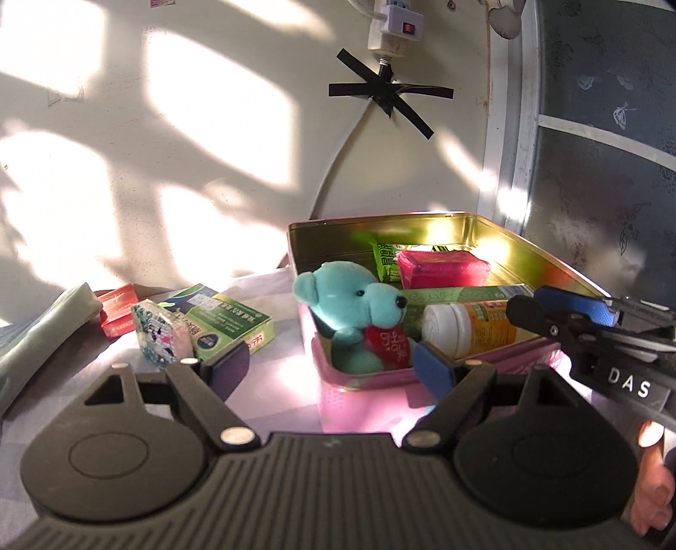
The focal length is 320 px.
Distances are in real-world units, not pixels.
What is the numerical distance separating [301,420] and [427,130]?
1.513 ft

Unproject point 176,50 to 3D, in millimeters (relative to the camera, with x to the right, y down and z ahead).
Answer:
(-182, -262, 272)

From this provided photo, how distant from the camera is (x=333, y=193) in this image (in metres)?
0.45

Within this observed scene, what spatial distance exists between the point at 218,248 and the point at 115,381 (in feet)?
1.15

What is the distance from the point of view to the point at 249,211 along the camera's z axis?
40.9cm

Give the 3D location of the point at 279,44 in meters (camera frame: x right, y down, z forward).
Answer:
(-0.064, -0.288, 0.319)

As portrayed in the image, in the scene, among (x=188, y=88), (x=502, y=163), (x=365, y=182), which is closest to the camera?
(x=188, y=88)

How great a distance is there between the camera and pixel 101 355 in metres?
0.27

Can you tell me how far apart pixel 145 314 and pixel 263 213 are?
0.22 metres

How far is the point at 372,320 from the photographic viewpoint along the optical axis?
8.97 inches

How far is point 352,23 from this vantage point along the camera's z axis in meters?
0.34

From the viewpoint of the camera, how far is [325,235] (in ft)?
1.47

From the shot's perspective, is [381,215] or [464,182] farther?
[464,182]

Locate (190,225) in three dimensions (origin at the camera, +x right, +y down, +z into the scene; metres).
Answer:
(-0.182, -0.061, 0.383)

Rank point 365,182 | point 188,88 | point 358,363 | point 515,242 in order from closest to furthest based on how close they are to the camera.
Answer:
point 358,363
point 188,88
point 515,242
point 365,182

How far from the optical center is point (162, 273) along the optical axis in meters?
0.39

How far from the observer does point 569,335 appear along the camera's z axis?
121 millimetres

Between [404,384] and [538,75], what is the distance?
0.60 meters

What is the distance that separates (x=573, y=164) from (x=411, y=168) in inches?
12.16

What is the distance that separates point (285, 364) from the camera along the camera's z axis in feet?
0.91

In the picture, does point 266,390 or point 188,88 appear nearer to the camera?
point 266,390

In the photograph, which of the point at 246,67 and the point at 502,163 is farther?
the point at 502,163

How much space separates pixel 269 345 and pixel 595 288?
352 mm
